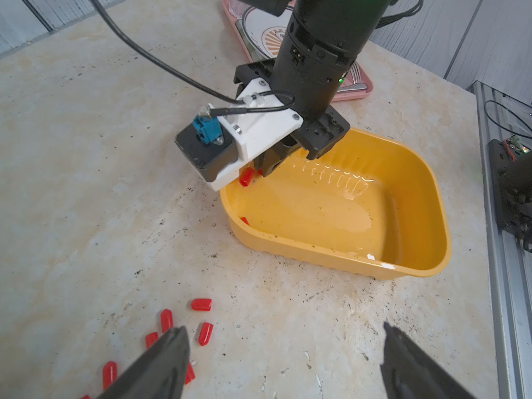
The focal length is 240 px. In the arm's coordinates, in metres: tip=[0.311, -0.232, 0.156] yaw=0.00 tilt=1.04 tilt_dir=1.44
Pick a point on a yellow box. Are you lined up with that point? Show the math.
Yellow box: pixel (349, 211)
Where the gripper would land if lowered vertically: (244, 345)
Offset right in the image ≈ 0.128 m
Offset up in the image ≈ 0.141 m
Image right, in the arm's axes = (cos(yaw), sin(yaw)) = (cos(0.00), sin(0.00)) = (1.000, 0.000)
Image up, in the arm's axes = (-sin(yaw), cos(yaw)) = (0.000, 1.000)
Move = offset right × image right + offset up × image up = 0.128 × (1.000, 0.000) + 0.141 × (0.000, 1.000) = (0.128, 0.141) m
Target = tip + move = (0.311, -0.232) + (0.128, 0.141) = (0.439, -0.091) m
Length of the move = √(0.128² + 0.141²) = 0.190 m
Lined up (within 0.02 m)? 0.190 ≥ 0.02, so no
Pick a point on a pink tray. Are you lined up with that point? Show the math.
Pink tray: pixel (361, 93)
Where the gripper would land if lowered vertically: (244, 345)
Offset right in the image ≈ 0.189 m
Offset up in the image ≈ 0.371 m
Image right, in the arm's axes = (cos(yaw), sin(yaw)) = (cos(0.00), sin(0.00)) = (1.000, 0.000)
Image up, in the arm's axes = (-sin(yaw), cos(yaw)) = (0.000, 1.000)
Move = offset right × image right + offset up × image up = 0.189 × (1.000, 0.000) + 0.371 × (0.000, 1.000) = (0.189, 0.371) m
Target = tip + move = (0.311, -0.232) + (0.189, 0.371) = (0.500, 0.139) m
Length of the move = √(0.189² + 0.371²) = 0.416 m
Lined up (within 0.02 m)? 0.416 ≥ 0.02, so no
